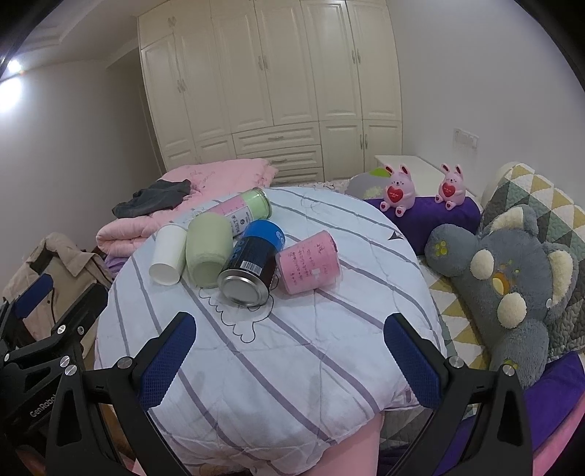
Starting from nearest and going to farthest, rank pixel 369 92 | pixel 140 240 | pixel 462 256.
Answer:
pixel 462 256, pixel 140 240, pixel 369 92

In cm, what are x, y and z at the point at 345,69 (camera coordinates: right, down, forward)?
(49.2, -155.9, 142.7)

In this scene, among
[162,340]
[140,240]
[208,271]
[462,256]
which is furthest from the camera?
[140,240]

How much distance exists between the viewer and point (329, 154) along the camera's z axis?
6.329 ft

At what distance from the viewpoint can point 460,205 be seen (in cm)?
64.7

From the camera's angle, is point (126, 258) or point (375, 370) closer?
point (375, 370)

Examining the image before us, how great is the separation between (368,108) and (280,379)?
2125 mm

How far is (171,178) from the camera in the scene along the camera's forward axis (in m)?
1.386

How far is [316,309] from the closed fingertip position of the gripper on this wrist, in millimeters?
136

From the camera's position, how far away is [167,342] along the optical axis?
0.261ft

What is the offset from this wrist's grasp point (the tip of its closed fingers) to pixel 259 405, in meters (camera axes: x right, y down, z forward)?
(-0.028, 0.106, 0.044)

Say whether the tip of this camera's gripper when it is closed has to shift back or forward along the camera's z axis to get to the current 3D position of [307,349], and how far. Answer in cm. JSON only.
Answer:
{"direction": "forward", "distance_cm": 8.8}

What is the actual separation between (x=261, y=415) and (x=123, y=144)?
11.829ft

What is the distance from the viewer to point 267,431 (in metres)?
0.154

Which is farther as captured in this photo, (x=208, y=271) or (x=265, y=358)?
(x=208, y=271)

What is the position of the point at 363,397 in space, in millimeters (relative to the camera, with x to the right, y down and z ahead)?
(71, 138, 173)

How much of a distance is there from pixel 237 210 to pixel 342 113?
5.968ft

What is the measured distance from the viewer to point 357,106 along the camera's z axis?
1.629 m

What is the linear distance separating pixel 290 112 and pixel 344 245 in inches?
71.95

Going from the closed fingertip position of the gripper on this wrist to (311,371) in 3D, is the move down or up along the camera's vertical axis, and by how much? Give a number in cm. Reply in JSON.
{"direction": "down", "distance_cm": 7.9}

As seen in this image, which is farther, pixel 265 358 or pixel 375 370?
pixel 265 358

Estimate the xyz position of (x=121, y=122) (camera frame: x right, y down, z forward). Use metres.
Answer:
(-2.409, -1.858, 2.189)

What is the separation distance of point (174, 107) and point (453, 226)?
234.8 cm

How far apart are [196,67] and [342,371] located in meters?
2.344

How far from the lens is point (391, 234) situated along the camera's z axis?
0.357 meters

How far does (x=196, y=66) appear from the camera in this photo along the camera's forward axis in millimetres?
1415

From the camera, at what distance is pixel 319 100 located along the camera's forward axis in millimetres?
1633
